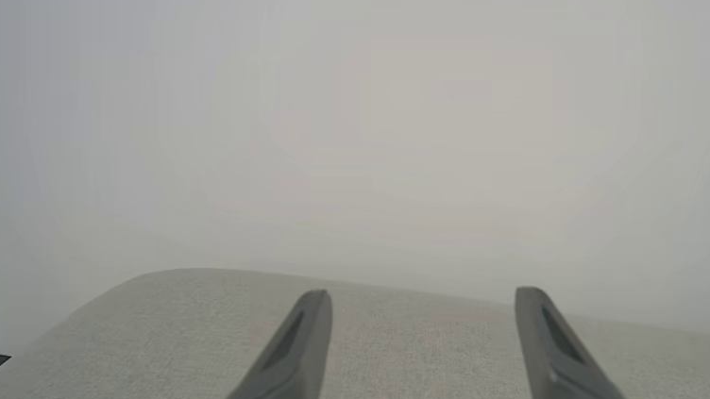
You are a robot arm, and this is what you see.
Input: Can you tell if the point at (673, 173) is more than 720 millimetres away from the camera?
Output: No
Input: How far away does the point at (292, 122) sit from the point where this was shot in mm?
Output: 574
Input: What's the camera depth reading for the point at (11, 142) in mm?
Output: 640
Input: The point at (494, 146) is it farther from camera than the point at (395, 330)?
Output: Yes
